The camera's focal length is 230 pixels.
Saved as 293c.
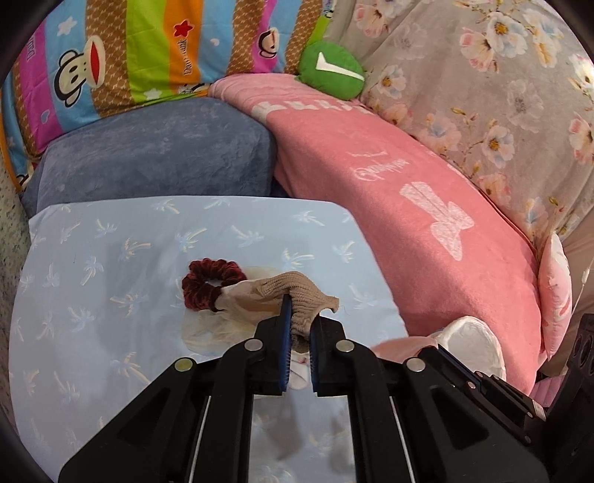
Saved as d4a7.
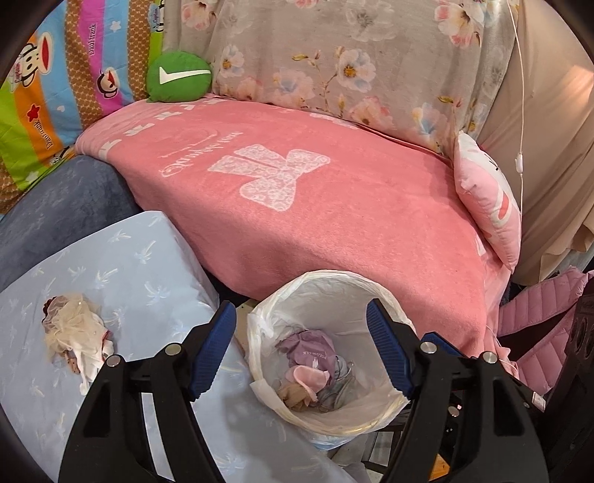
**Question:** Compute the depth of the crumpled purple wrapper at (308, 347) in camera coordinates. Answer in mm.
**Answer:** approx. 430 millimeters

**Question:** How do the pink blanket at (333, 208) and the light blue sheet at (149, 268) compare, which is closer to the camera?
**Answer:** the light blue sheet

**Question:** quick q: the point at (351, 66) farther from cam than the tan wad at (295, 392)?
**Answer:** yep

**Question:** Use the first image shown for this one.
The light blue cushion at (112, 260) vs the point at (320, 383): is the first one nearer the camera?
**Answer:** nope

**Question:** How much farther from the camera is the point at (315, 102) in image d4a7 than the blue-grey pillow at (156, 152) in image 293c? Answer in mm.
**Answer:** 392 millimeters

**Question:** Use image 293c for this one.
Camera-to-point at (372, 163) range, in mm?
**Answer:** approx. 541 millimeters

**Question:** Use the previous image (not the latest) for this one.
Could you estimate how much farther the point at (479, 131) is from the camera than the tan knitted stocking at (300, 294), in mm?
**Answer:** approx. 527 millimeters

